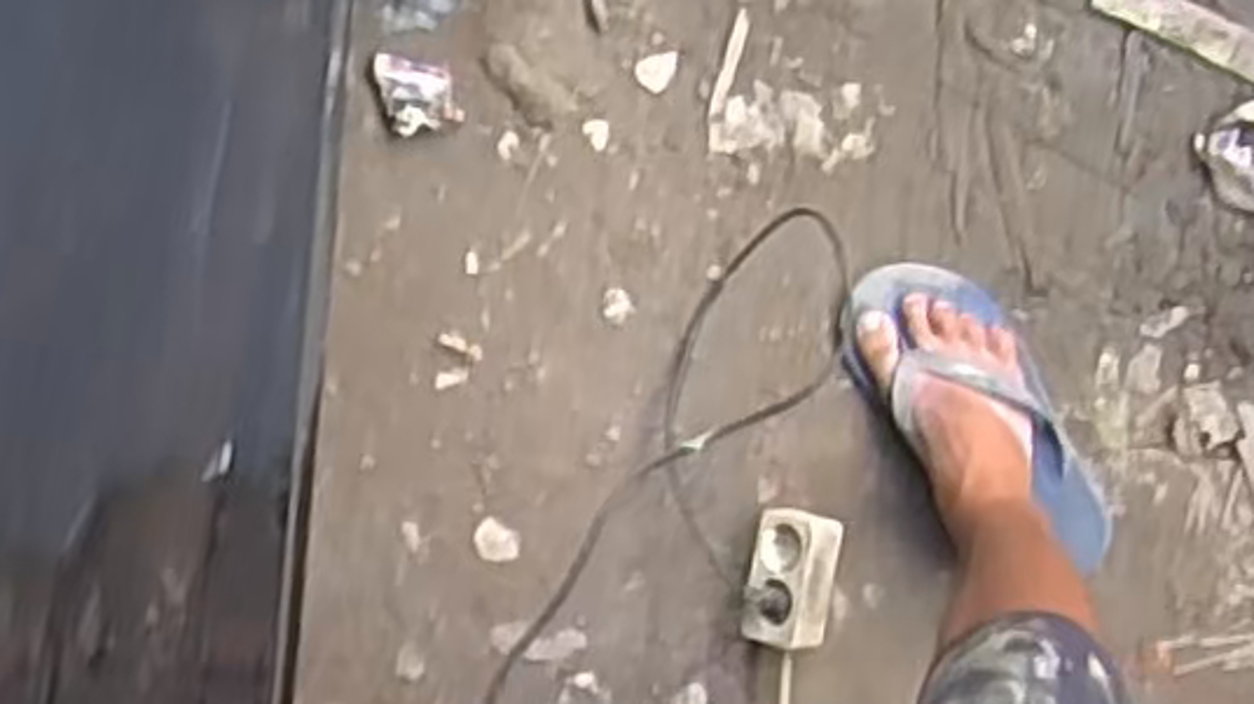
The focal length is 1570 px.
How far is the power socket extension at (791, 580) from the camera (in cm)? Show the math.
Edges: (807, 510), (779, 652)
Real span ≈ 11.4 cm
Apparent span = √((807 − 779)² + (652 − 510)²) = 145 px
Depth = focal length × real span ÷ apparent span = 1570 × 11.4 ÷ 145 = 123.4 cm
